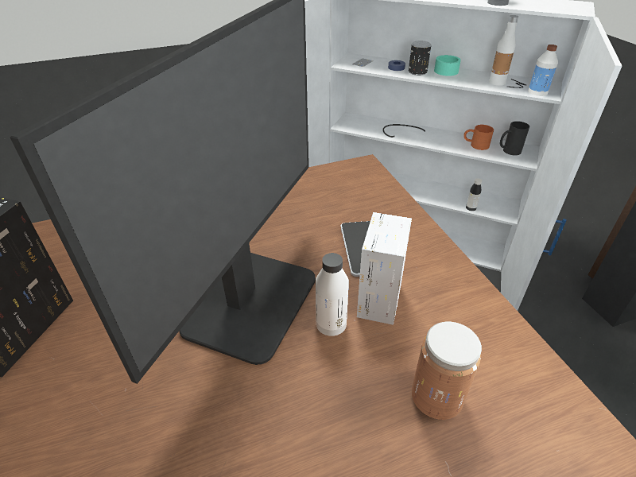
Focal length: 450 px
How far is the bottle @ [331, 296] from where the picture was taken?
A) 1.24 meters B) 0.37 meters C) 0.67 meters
C
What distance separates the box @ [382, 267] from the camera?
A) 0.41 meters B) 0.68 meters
B
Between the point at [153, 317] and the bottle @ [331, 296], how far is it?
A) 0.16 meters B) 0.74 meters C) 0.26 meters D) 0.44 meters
C
